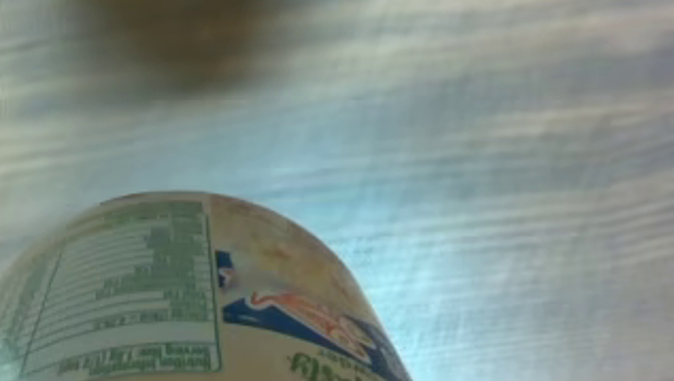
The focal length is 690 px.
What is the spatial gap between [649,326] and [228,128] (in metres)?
0.135

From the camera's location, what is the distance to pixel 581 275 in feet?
0.673

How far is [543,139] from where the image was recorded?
0.604 feet

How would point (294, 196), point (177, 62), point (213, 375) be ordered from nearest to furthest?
point (213, 375), point (177, 62), point (294, 196)

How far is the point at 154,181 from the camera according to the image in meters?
0.174

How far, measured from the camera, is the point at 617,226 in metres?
0.199

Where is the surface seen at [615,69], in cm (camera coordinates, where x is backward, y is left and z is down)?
(-17.8, -6.3, -2.8)

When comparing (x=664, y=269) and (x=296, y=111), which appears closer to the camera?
(x=296, y=111)

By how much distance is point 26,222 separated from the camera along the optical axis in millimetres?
174

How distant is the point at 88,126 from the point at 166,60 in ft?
0.087

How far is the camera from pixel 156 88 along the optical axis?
0.163m

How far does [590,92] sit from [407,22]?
0.159 feet

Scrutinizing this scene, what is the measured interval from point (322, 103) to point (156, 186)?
0.047 m

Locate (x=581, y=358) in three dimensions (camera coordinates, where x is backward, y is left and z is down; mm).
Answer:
(-220, -70, 50)

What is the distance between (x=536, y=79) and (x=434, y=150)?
28 millimetres

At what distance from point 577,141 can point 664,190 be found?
29 millimetres

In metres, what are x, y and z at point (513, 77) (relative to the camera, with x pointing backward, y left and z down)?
(-0.175, -0.040, -0.027)

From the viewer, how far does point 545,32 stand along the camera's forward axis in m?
0.171

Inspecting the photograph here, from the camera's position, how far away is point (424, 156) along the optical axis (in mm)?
182

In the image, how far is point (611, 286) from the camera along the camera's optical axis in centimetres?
20.8

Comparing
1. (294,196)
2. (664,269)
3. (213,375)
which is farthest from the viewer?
(664,269)

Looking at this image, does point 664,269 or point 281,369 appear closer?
point 281,369

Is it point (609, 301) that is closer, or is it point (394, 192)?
point (394, 192)
